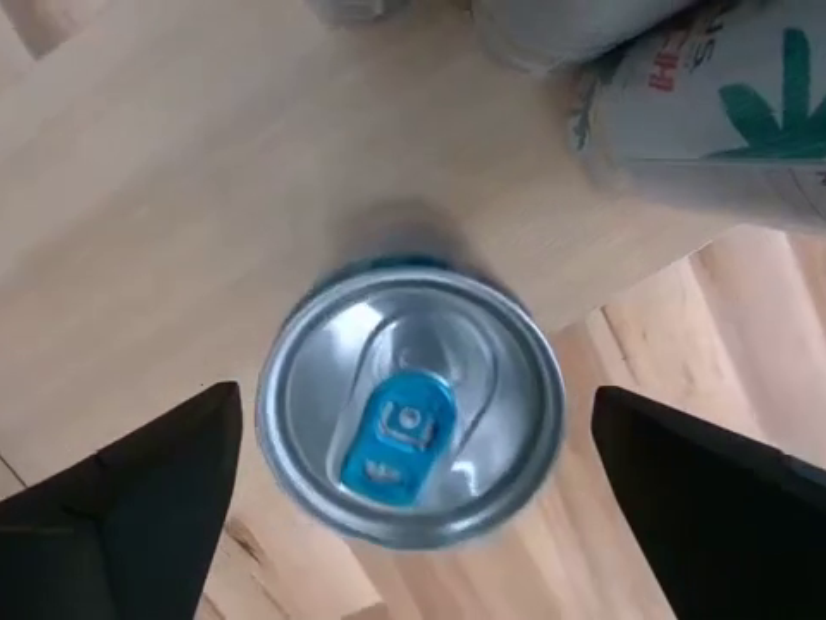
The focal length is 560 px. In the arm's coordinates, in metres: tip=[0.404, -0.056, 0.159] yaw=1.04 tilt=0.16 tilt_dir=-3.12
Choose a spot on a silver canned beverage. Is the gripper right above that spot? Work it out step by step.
Silver canned beverage: pixel (412, 388)
Where the gripper would land: (433, 405)
Error right in the image: about -0.004 m
Error up in the image: about 0.008 m
Image right, in the arm's axes = (cos(yaw), sin(yaw)) = (cos(1.04), sin(1.04)) = (0.506, 0.862)
Image up, in the arm's axes = (-sin(yaw), cos(yaw)) = (-0.862, 0.506)
Move = error right * image right + error up * image up = -0.004 * (0.506, 0.862) + 0.008 * (-0.862, 0.506) = (-0.009, 0.001) m
Target = tip + move = (0.404, -0.056) + (-0.009, 0.001) = (0.395, -0.055) m
Length of the move = sqrt((-0.009)^2 + 0.001^2) = 0.009 m
Lined up (within 0.02 m)? 0.009 < 0.02, so yes
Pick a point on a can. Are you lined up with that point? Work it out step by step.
Can: pixel (749, 117)
Where the gripper would land: (433, 405)
Error right in the image: about 0.052 m
Error up in the image: about 0.053 m
Image right, in the arm's axes = (cos(yaw), sin(yaw)) = (cos(1.04), sin(1.04)) = (0.506, 0.862)
Image up, in the arm's axes = (-sin(yaw), cos(yaw)) = (-0.862, 0.506)
Move = error right * image right + error up * image up = 0.052 * (0.506, 0.862) + 0.053 * (-0.862, 0.506) = (-0.019, 0.072) m
Target = tip + move = (0.404, -0.056) + (-0.019, 0.072) = (0.385, 0.016) m
Length of the move = sqrt((-0.019)^2 + 0.072^2) = 0.074 m
Lined up (within 0.02 m)? 0.074 >= 0.02, so no
